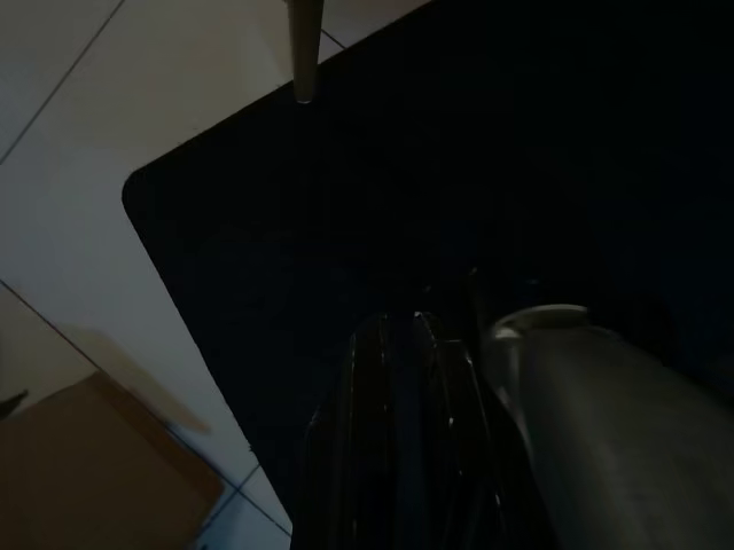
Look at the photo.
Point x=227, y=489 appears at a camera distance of 669 mm.
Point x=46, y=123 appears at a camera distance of 673 mm.
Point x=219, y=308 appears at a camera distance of 637 mm.
